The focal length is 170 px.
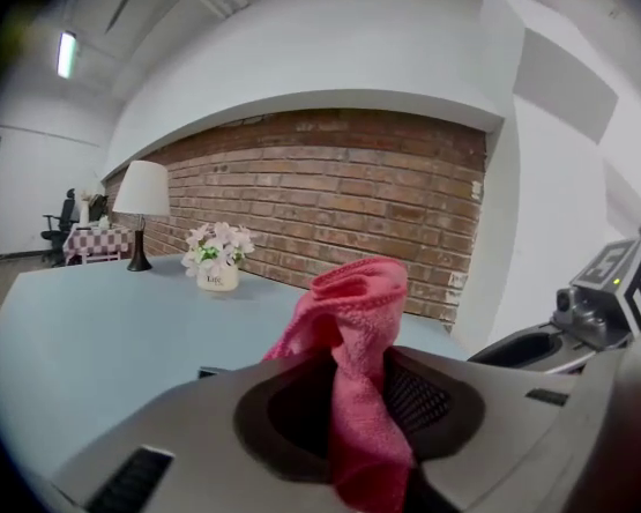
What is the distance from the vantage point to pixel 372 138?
19.94 inches

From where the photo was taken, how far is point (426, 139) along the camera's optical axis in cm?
44.5

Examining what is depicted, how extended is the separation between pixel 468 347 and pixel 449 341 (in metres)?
0.074

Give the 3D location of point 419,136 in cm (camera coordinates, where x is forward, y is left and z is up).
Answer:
(45.2, -31.1, 40.1)

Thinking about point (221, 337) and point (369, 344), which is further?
point (221, 337)

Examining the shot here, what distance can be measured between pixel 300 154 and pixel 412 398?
0.705m

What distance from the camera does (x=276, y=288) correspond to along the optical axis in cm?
58.0

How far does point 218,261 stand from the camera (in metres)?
0.415

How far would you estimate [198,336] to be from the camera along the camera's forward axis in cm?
26.9

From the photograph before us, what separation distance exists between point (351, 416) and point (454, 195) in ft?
1.987

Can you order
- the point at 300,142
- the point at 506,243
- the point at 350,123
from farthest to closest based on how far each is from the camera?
the point at 300,142 → the point at 350,123 → the point at 506,243

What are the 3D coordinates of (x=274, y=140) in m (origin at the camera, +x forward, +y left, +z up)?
(0.631, 0.195, 0.465)

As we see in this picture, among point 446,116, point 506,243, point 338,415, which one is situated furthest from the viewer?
point 446,116

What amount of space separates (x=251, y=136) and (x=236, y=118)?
119 mm

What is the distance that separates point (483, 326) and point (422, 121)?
65.3 centimetres

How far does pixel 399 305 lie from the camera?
7.8 centimetres

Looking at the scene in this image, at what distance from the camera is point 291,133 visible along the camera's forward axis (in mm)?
605

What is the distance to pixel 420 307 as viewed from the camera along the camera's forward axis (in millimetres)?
484

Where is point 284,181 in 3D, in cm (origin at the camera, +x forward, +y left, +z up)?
(62.3, 13.6, 27.6)

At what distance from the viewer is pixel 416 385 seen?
0.054m

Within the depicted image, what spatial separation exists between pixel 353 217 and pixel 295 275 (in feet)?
0.949

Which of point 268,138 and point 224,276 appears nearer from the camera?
point 224,276

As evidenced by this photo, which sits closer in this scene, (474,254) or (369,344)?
(369,344)
